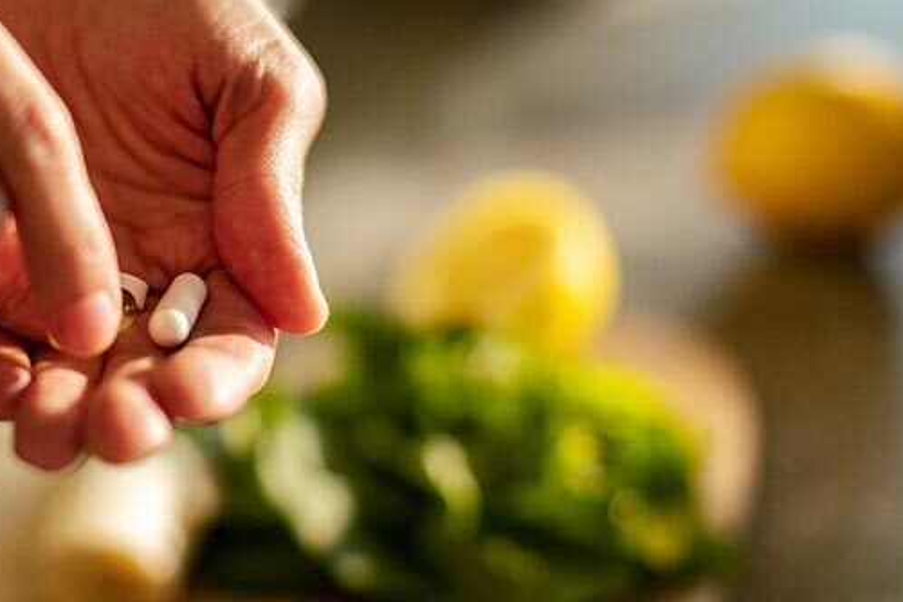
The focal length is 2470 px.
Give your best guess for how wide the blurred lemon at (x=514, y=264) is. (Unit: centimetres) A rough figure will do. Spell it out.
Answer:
Seven centimetres
